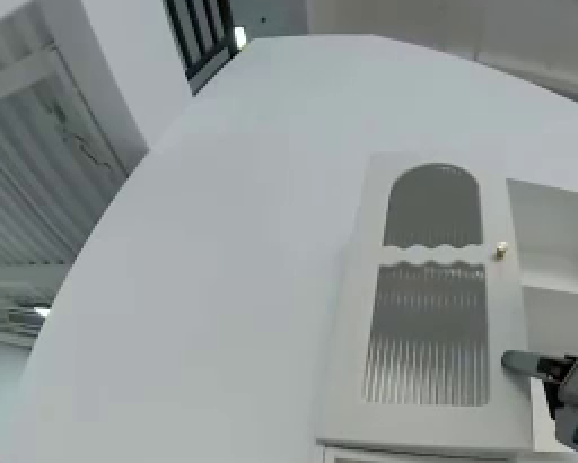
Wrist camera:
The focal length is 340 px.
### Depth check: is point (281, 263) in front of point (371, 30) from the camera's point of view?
yes

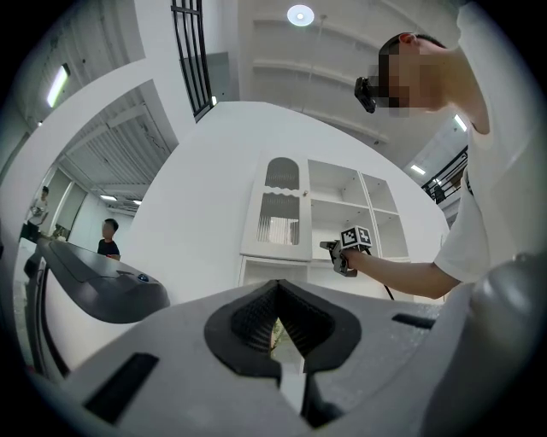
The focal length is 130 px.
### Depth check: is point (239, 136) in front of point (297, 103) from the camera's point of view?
yes

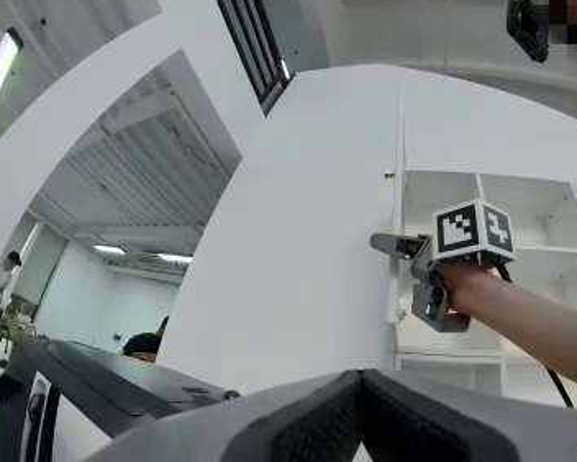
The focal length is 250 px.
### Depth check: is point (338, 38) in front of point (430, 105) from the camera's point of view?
no

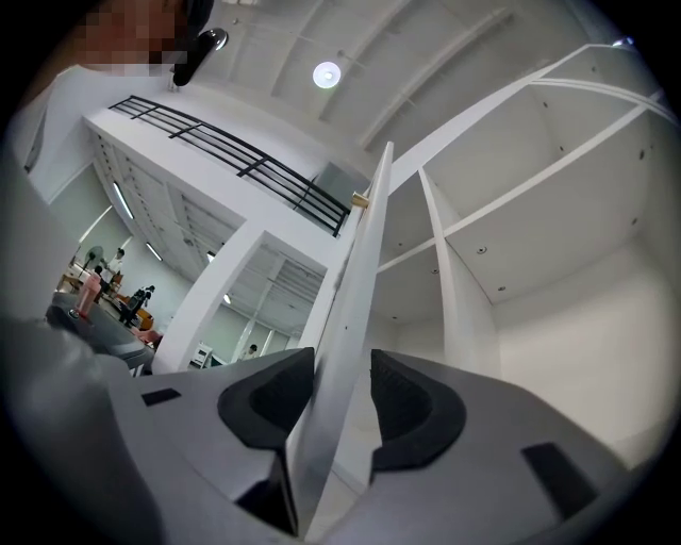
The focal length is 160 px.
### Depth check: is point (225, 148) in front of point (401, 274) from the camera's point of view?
no

